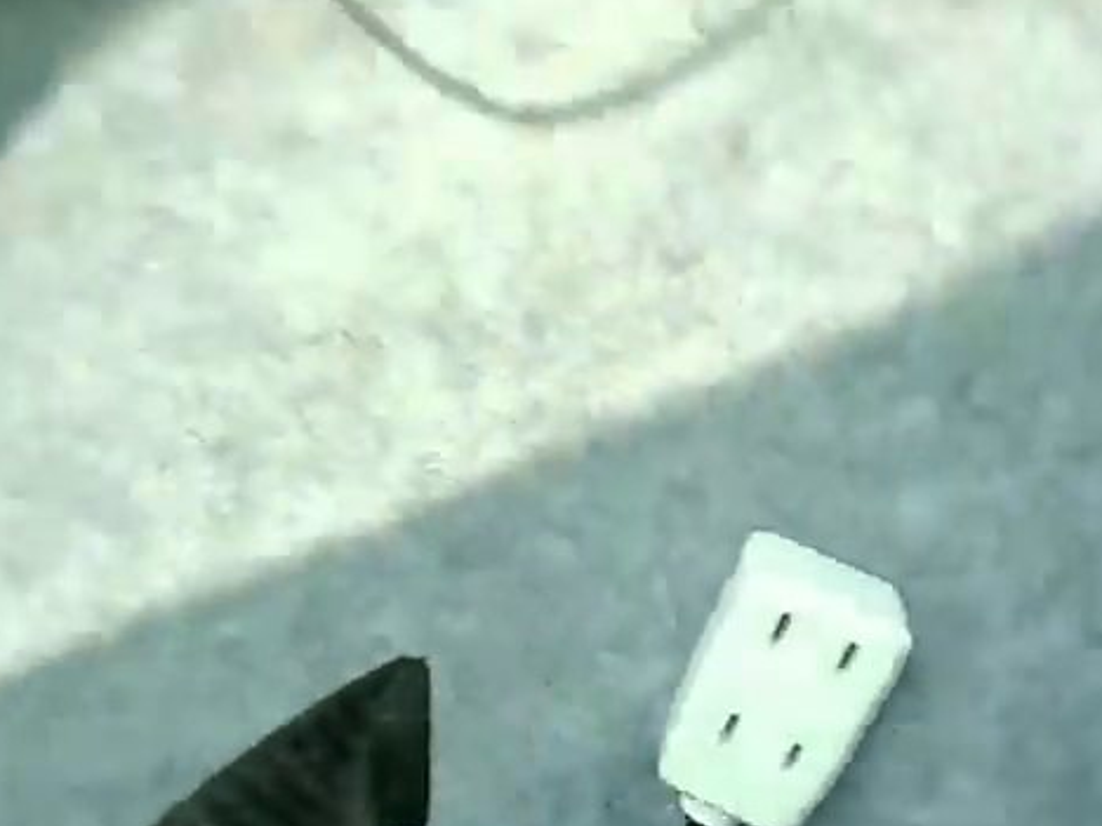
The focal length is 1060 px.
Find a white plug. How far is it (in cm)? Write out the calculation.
Pixel: (804, 645)
Edge pixels: (692, 656), (861, 734)
Size in pixels = sqrt((861 - 692)^2 + (734 - 656)^2) = 186 px
Actual size: about 3.0 cm
Depth = focal length * actual size / size in pixels = 1060 * 3.0 / 186 = 17.1 cm
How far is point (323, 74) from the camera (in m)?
0.176
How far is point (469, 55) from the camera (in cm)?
17.2
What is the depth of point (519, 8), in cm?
16.9
